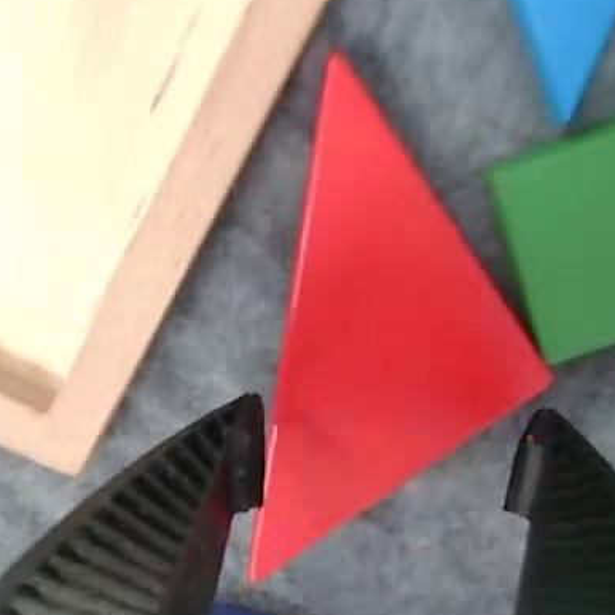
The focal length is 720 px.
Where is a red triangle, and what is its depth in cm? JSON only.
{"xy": [407, 354], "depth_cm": 12.2}
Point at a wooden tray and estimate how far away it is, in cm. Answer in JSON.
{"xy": [32, 104], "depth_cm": 11.8}
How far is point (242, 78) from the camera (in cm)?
11.2
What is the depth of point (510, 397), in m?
0.125
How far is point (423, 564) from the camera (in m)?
0.150
